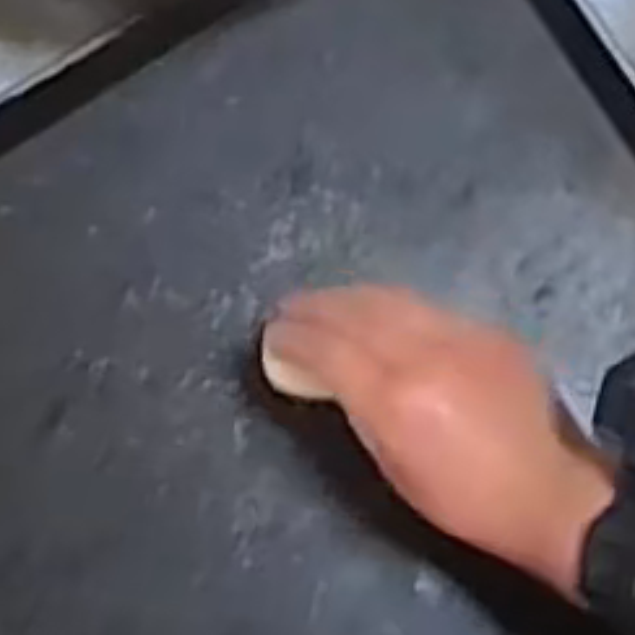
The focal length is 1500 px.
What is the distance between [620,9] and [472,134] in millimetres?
96

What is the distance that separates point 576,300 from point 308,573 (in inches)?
7.21

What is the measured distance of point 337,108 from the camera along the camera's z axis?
0.738 m

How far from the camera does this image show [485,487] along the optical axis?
0.587 meters

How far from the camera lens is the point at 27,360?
0.710 metres

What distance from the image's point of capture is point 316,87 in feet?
2.424

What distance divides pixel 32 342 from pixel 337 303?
6.57 inches

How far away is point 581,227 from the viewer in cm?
73.1

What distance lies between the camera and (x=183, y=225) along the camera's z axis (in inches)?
28.65

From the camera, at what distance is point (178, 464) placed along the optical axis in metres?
0.709

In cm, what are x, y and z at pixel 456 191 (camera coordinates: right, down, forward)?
(6.7, -6.1, 73.7)

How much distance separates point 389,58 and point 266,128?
2.70 inches

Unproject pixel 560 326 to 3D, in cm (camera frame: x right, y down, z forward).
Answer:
(11.6, 0.5, 72.8)

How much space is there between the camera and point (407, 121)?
0.739 metres

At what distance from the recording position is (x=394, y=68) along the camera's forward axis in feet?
2.433

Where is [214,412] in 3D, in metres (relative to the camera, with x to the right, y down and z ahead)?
(-0.049, 0.045, 0.714)

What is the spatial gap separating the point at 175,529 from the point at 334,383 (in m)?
0.134

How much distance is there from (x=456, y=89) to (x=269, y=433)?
190 millimetres
